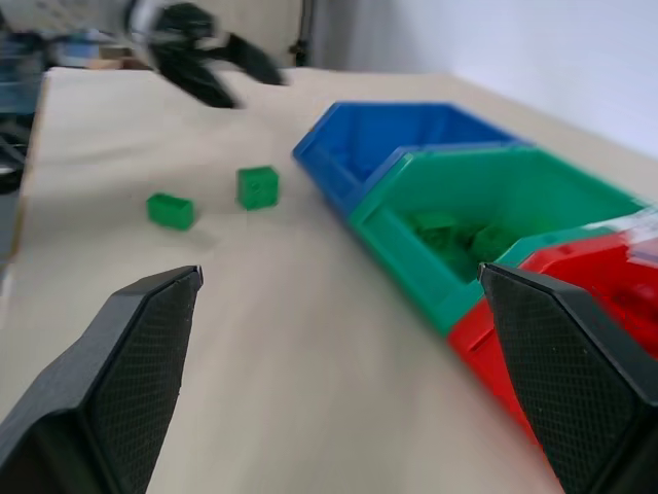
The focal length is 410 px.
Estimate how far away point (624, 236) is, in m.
0.233
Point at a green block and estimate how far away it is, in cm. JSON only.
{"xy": [257, 182], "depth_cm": 34.1}
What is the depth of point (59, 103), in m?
0.502
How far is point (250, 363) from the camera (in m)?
0.223
